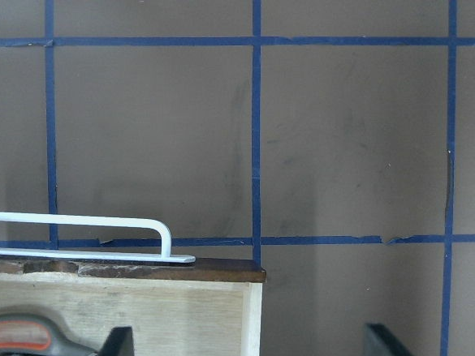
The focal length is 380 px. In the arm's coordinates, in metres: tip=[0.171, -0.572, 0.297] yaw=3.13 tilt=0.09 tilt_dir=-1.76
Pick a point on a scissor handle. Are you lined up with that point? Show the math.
Scissor handle: at (8, 332)
Going straight down, the gripper lands at: (230, 272)
Error right in the image: about -0.195 m
Error up in the image: about -0.062 m
Image right, in the arm's axes = (cos(yaw), sin(yaw)) = (cos(3.13), sin(3.13)) = (-1.000, 0.012)
Image up, in the arm's axes = (-sin(yaw), cos(yaw)) = (-0.012, -1.000)
Move = error right * image right + error up * image up = -0.195 * (-1.000, 0.012) + (-0.062) * (-0.012, -1.000) = (0.196, 0.060) m
Goal = tip + move = (0.171, -0.572) + (0.196, 0.060) = (0.367, -0.512) m
Length of the move = sqrt(0.196^2 + 0.060^2) = 0.205 m
Lined up (within 0.02 m)? 0.205 >= 0.02, so no
